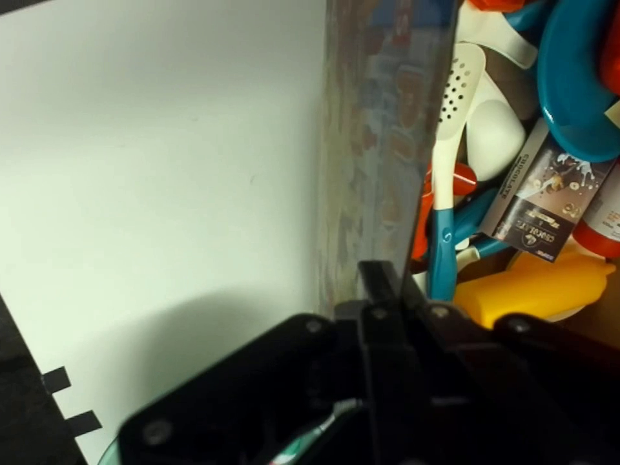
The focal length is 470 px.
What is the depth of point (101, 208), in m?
0.344
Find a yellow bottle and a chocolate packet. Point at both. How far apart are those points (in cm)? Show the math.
Yellow bottle: at (535, 291), depth ≈ 28.4 cm
Chocolate packet: at (555, 196), depth ≈ 27.1 cm
Offset in the image plane ≈ 5.6 cm
Depth offset = 28.4 − 27.1 = 1.3 cm
Distance = √(offset in the image plane² + depth offset²) = √(5.6² + 1.3²) = 5.7 cm
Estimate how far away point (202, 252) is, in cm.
36.1
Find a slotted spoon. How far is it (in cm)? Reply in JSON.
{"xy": [444, 194], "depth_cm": 27.9}
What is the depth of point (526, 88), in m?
0.271
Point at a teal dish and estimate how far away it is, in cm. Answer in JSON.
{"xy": [571, 80], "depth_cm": 25.1}
